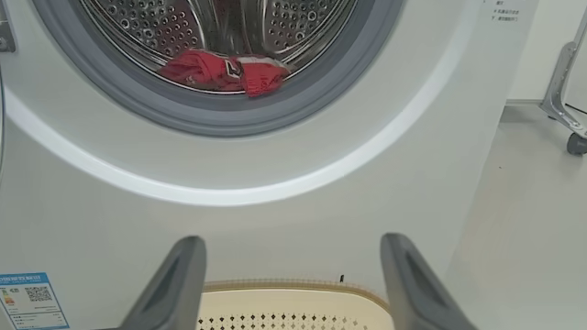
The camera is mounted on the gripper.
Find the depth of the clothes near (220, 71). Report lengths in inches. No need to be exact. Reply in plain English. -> The camera sees the clothes near (220, 71) at a depth of 19 inches.
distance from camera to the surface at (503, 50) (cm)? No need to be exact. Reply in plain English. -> The range from the camera to the surface at (503, 50) is 43 centimeters.
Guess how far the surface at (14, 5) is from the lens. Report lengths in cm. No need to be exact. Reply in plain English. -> The surface at (14, 5) has a depth from the camera of 36 centimeters.
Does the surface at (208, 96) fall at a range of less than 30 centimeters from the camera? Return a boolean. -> False
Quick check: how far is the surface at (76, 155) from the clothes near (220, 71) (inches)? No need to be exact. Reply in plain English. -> The Euclidean distance from the surface at (76, 155) to the clothes near (220, 71) measures 7 inches.
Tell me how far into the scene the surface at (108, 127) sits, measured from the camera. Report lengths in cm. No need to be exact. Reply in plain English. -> In this image, the depth of the surface at (108, 127) is roughly 43 centimeters.
